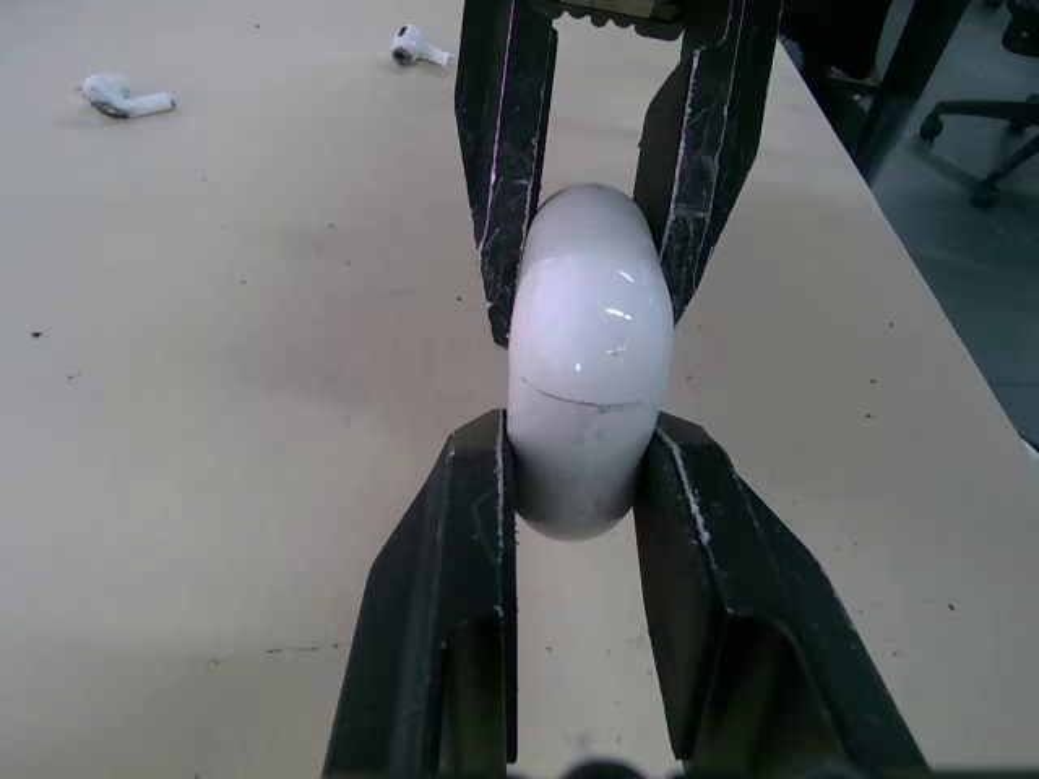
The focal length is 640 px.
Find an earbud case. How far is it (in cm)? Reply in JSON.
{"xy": [588, 390], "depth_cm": 7.2}
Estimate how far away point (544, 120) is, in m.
0.101
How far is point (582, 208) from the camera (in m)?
0.087
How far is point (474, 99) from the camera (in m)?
0.099
